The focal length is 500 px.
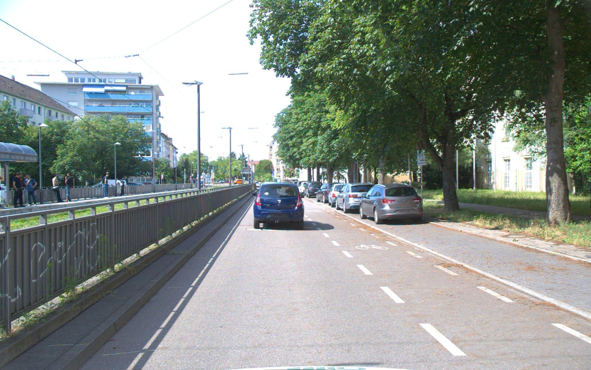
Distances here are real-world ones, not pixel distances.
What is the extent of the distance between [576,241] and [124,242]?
9.92 m

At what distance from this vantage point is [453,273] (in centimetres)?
872

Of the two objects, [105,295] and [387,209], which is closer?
[105,295]

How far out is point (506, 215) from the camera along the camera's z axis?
18.7 m

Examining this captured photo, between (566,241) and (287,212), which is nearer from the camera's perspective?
(566,241)

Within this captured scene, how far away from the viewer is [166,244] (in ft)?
33.1

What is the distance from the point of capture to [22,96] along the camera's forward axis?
79.3 metres

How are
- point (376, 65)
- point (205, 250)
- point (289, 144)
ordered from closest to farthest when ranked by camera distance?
1. point (205, 250)
2. point (376, 65)
3. point (289, 144)

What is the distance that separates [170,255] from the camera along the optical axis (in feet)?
31.2

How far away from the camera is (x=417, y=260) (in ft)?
33.4

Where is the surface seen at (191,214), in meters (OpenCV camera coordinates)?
(-3.07, 0.86, 14.05)

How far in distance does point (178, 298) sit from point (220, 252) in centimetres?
417

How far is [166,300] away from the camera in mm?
6536

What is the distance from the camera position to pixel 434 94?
22.1 metres

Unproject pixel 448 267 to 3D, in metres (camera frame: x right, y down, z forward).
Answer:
(2.74, 1.50, 9.23)

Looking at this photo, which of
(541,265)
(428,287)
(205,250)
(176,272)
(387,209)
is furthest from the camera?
(387,209)

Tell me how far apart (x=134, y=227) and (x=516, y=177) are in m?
48.9

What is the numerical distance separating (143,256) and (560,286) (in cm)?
666

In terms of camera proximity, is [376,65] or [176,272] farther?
[376,65]

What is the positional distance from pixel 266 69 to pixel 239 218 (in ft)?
19.4

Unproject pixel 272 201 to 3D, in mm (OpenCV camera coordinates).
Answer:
(-882, 591, 15845)

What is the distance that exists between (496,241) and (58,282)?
34.6 feet

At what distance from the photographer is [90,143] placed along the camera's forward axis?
68.9m
